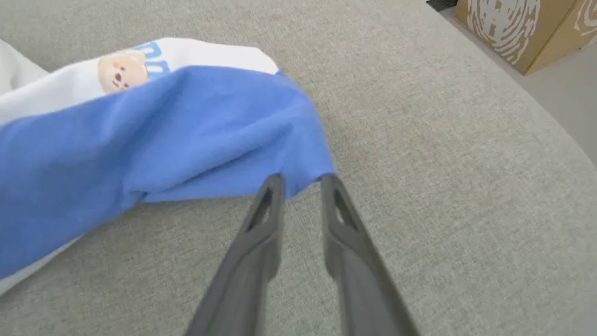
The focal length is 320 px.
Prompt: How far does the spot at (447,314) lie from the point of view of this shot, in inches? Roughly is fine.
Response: 6 inches

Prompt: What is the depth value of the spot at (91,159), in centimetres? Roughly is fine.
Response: 14 centimetres

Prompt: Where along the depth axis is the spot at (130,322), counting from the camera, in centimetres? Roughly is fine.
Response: 15 centimetres

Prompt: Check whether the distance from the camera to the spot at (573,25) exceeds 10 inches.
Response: yes

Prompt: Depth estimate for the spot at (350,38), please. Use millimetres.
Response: 236 millimetres

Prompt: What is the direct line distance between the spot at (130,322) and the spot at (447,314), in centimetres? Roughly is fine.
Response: 14 centimetres

